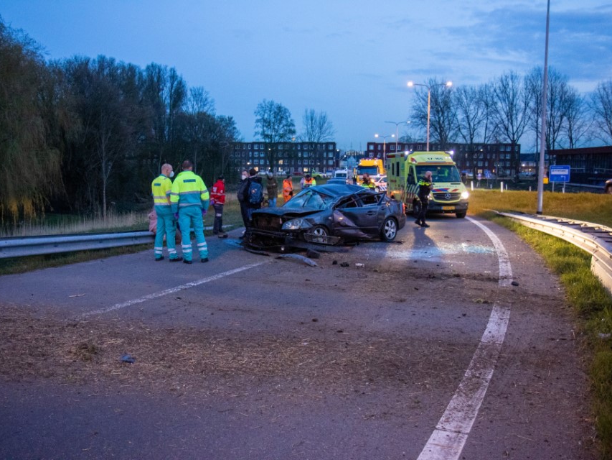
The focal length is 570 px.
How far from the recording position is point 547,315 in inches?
279

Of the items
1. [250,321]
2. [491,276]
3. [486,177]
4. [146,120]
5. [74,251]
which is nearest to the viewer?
[250,321]

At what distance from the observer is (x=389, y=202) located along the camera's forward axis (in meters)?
15.2

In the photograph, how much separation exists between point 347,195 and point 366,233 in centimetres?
107

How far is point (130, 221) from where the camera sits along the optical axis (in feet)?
79.5

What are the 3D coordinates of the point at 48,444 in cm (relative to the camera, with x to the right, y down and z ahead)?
(-163, 136, 363)

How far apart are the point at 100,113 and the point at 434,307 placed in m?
33.3

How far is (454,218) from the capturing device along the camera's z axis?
2375 centimetres

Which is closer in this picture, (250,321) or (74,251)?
(250,321)

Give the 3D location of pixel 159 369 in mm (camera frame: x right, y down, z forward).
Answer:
(-1276, 1211, 5006)

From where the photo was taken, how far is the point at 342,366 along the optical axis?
512 cm

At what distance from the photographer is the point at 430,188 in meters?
19.1

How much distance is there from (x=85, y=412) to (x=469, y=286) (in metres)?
6.32

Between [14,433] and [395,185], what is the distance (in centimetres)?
2604

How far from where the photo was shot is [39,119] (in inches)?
910

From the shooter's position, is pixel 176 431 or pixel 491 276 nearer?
pixel 176 431

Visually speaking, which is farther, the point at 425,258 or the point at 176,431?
the point at 425,258

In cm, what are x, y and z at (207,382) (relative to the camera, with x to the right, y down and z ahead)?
(-81, 125, 473)

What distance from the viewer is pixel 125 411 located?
4.14m

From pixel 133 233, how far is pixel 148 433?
9340 millimetres

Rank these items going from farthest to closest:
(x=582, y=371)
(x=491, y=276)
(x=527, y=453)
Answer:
(x=491, y=276)
(x=582, y=371)
(x=527, y=453)

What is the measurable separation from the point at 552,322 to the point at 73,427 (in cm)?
533

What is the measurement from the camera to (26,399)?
432 cm
